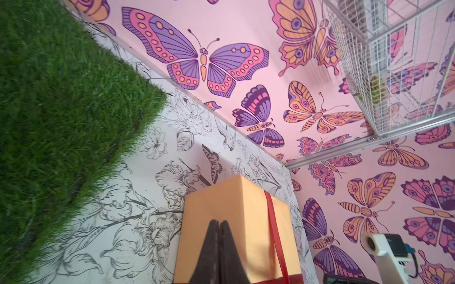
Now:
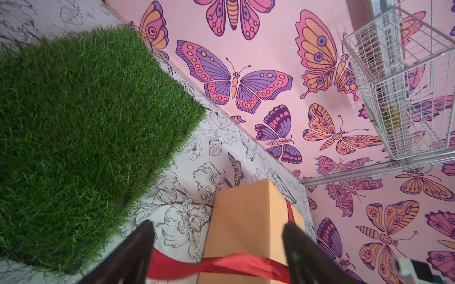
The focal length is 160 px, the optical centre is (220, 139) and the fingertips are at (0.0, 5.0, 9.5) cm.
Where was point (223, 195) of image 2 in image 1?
[192, 199]
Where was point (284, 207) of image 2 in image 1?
[263, 200]
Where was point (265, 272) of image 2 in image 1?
out of view
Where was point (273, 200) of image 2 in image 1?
[247, 198]
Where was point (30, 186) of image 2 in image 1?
out of view
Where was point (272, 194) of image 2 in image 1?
[246, 191]
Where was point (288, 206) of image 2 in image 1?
[268, 199]
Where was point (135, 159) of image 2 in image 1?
[51, 172]
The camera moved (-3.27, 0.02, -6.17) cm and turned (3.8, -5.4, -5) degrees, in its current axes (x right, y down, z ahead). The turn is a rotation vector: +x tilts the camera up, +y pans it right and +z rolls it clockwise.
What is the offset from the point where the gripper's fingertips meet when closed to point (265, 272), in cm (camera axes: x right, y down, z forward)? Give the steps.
Match in image 1: out of view, so can't triangulate
Estimated depth: about 21.1 cm
Right of the camera: about 6.1 cm
Down from the camera: about 16.6 cm
Offset = (right, down, depth) - fingertips = (6.1, 16.6, 21.1) - (0.0, 5.0, 9.5) = (6.1, 11.6, 11.6) cm
Between the fingers? no
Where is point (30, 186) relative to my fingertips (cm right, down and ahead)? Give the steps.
Match in image 1: out of view, so can't triangulate
Estimated depth: about 15.4 cm
Right of the camera: about -18.3 cm
Down from the camera: about 4.3 cm
Offset = (right, down, depth) - fingertips = (-18.3, 4.3, 15.4) - (0.0, 5.0, 9.5) = (-18.3, -0.7, 5.9) cm
Between the fingers? no
